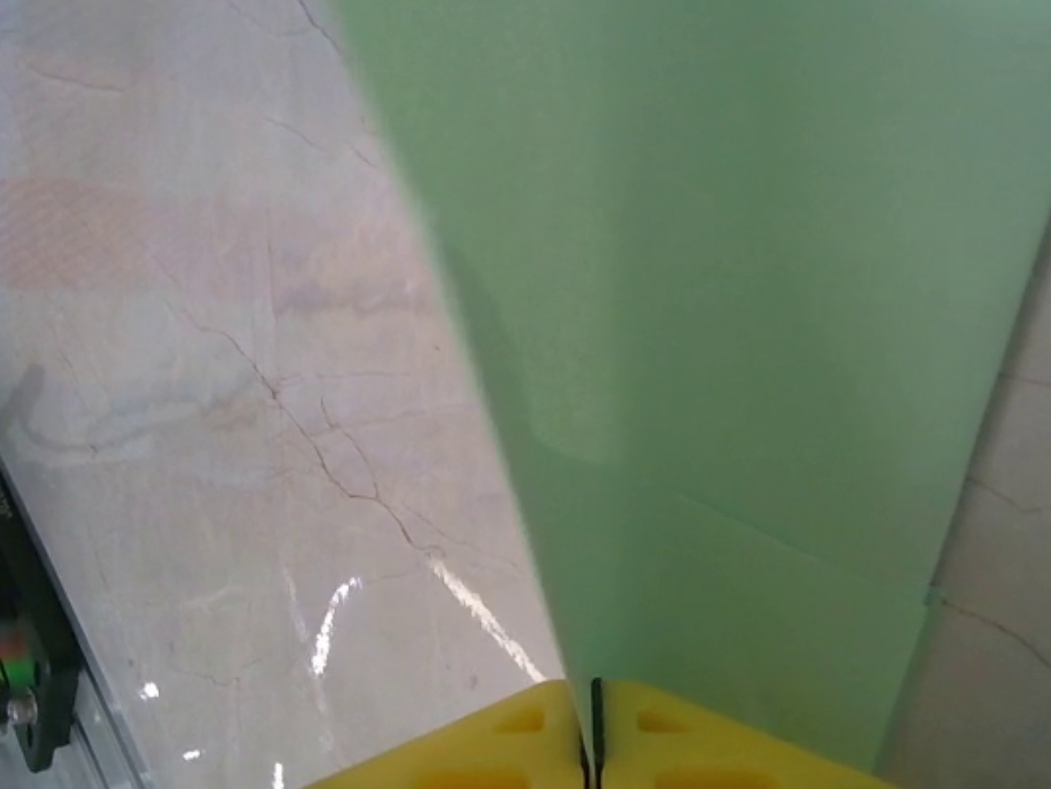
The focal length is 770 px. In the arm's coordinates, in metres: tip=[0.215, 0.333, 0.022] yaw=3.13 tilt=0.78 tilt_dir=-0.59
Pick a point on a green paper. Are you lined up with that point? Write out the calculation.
Green paper: at (738, 198)
Where the gripper would land if it went straight down: (653, 688)
Error right in the picture ≈ 0.015 m
Error up in the picture ≈ 0.061 m
Picture right, in the arm's axes = (cos(yaw), sin(yaw)) = (cos(3.13), sin(3.13)) = (-1.000, 0.012)
Picture up, in the arm's axes = (-sin(yaw), cos(yaw)) = (-0.012, -1.000)
Move = error right × picture right + error up × picture up = 0.015 × (-1.000, 0.012) + 0.061 × (-0.012, -1.000) = (-0.016, -0.061) m
Target = tip + move = (0.215, 0.333) + (-0.016, -0.061) = (0.199, 0.272) m
Length of the move = √((-0.016)² + (-0.061)²) = 0.063 m
Lined up (within 0.02 m)? 0.063 ≥ 0.02, so no
